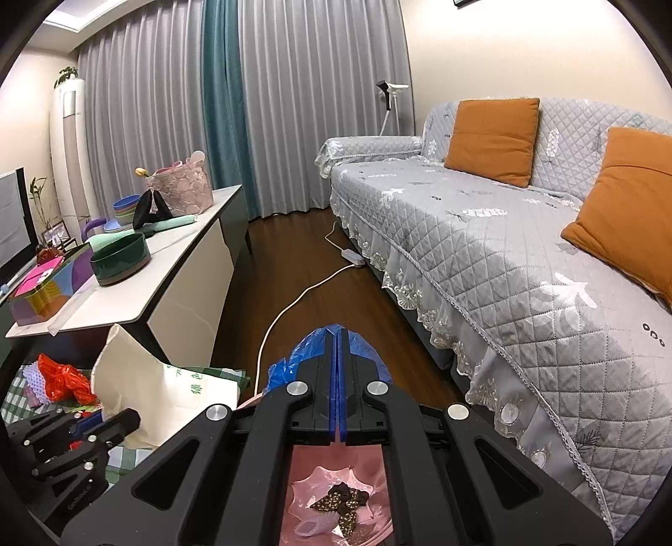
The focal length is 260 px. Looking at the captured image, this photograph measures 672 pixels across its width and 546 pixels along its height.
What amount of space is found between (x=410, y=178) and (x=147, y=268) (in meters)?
0.878

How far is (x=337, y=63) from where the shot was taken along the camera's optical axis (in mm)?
1575

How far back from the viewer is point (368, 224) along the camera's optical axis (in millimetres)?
914

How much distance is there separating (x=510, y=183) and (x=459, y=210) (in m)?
0.535

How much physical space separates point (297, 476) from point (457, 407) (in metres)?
0.497

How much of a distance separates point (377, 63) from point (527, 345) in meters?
2.324

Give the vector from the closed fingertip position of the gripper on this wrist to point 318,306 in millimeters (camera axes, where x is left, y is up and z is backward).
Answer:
(66, -79, -832)

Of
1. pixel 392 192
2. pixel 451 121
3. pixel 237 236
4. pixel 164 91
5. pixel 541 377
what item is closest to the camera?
pixel 541 377

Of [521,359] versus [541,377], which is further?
[521,359]

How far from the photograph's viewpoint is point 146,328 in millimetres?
290

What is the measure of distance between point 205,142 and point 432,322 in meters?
2.031

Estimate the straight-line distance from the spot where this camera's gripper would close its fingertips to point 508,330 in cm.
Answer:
32.0

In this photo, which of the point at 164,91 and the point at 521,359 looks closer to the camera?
the point at 521,359

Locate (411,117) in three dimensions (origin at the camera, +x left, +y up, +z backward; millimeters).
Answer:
(-652, 1356, -1849)

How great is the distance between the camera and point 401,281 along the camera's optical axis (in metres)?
0.695

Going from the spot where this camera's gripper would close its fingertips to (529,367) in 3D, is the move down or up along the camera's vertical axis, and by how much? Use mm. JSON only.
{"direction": "down", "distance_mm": 91}

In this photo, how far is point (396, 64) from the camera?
163.0 centimetres

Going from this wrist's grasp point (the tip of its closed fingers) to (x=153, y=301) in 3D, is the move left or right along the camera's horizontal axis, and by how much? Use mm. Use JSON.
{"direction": "left", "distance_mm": 279}

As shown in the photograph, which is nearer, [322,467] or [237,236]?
[322,467]

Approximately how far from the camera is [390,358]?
0.711 metres

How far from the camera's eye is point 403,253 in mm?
665

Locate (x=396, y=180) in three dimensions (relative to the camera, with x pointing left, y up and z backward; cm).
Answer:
(-21.9, 34.5, -87.6)

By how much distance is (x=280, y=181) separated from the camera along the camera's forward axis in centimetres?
199.1

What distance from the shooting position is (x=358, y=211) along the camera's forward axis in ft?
3.344

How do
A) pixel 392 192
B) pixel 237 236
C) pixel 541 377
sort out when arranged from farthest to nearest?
pixel 237 236, pixel 392 192, pixel 541 377

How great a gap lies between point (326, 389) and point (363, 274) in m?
1.066

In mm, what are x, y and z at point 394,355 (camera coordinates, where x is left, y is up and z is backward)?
(-170, -232, -716)
